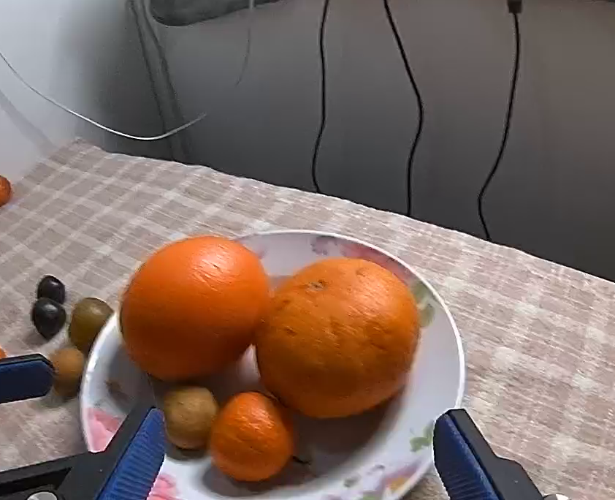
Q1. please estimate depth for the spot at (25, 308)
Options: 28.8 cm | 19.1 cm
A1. 28.8 cm

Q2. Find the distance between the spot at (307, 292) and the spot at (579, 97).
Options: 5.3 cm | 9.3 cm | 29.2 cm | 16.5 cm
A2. 29.2 cm

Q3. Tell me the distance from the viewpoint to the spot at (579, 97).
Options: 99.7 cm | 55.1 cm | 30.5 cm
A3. 30.5 cm

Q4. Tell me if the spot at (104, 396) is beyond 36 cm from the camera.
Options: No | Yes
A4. No

